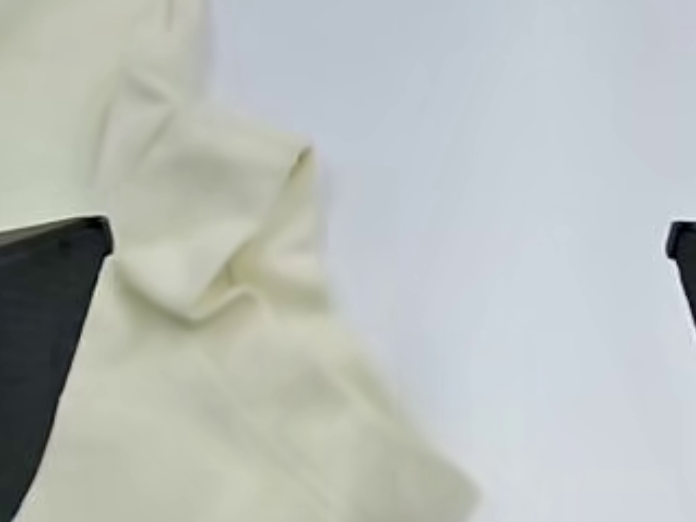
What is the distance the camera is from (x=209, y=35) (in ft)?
0.759

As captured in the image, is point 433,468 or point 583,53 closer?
point 433,468

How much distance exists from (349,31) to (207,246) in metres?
0.101

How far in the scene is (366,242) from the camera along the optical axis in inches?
8.22

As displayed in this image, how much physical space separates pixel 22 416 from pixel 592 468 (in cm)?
15.4

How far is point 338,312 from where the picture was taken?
0.197 metres

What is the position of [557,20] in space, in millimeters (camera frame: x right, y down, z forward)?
(83, -95, 249)

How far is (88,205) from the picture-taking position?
0.201m

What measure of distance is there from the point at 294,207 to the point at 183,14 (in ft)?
0.289

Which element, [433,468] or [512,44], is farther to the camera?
[512,44]

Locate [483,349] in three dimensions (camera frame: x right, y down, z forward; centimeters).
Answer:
(4.1, 2.6, 19.8)

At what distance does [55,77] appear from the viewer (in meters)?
0.218

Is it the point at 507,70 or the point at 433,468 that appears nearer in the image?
the point at 433,468

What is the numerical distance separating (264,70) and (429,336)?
0.356 ft

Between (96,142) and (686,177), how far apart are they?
20.2 cm

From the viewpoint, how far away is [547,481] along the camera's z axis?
18.5cm

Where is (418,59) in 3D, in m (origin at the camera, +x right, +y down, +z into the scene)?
(0.026, -0.075, 0.238)

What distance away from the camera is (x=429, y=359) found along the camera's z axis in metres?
0.195

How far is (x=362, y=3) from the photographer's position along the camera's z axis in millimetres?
244

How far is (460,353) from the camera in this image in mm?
197

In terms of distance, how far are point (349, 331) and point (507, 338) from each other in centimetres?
4.8
